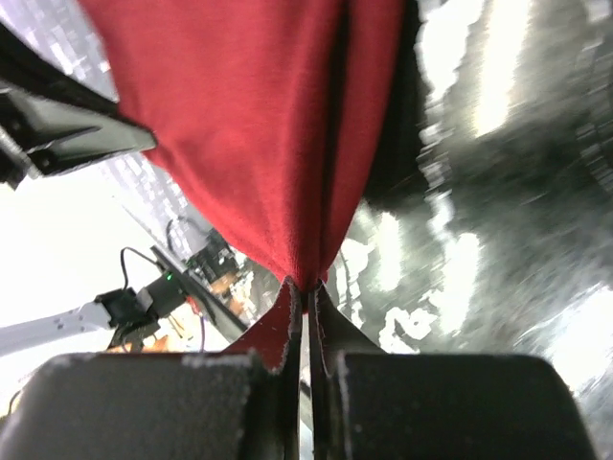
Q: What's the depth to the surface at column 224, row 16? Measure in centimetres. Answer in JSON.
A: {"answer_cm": 14.1}
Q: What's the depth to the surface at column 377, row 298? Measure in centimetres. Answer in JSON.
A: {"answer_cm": 19.2}
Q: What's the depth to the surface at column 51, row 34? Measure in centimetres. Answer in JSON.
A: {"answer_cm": 40.6}
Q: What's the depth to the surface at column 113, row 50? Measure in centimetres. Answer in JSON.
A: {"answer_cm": 23.2}
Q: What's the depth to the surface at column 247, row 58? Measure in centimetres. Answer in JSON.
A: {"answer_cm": 13.8}
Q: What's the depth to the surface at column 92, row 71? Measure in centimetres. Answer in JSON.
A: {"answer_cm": 36.2}
